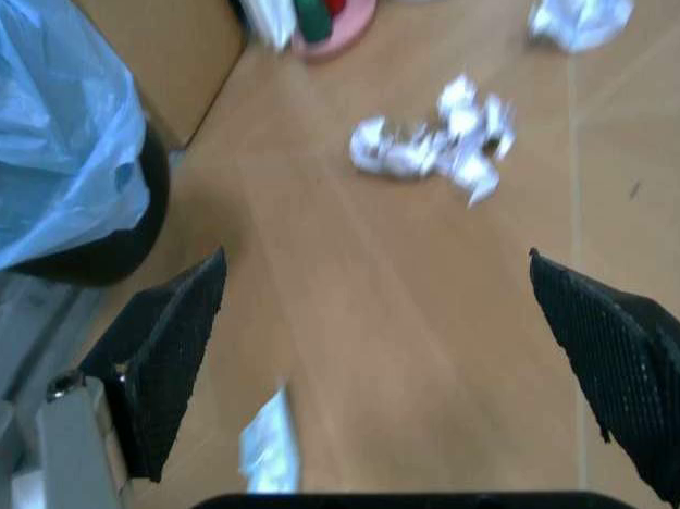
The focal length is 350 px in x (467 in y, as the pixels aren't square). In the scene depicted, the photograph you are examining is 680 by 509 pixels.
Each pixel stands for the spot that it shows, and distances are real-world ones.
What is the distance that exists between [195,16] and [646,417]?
99.4 centimetres

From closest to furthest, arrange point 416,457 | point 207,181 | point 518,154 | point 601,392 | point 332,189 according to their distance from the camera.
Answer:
point 601,392
point 416,457
point 518,154
point 332,189
point 207,181

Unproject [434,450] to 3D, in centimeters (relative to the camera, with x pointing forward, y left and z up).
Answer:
(33.8, -9.1, -14.2)

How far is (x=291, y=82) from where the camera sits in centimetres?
80.1

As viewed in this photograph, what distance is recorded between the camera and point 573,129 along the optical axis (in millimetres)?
448

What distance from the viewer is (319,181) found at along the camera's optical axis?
0.60 m

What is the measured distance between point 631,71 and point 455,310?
33.7 centimetres

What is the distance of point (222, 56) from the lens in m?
0.93

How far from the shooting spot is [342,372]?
1.360 ft

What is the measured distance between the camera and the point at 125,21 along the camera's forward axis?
28.43 inches

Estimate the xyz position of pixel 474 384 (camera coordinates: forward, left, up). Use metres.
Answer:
(0.352, -0.135, -0.097)

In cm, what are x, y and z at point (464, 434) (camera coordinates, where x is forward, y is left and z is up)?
(33.6, -11.8, -12.9)

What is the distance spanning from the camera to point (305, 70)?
2.621 ft

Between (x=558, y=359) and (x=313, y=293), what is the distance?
29.0 centimetres

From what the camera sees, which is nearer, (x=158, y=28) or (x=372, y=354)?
(x=372, y=354)

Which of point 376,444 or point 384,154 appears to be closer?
point 376,444

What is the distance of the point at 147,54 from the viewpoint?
2.500 feet

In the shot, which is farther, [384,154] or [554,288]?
[384,154]

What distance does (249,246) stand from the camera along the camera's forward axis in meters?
0.59

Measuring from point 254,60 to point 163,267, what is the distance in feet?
1.61

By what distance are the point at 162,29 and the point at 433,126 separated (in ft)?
2.08

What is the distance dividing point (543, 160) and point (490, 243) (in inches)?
4.49

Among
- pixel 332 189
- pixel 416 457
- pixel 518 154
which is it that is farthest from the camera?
pixel 332 189
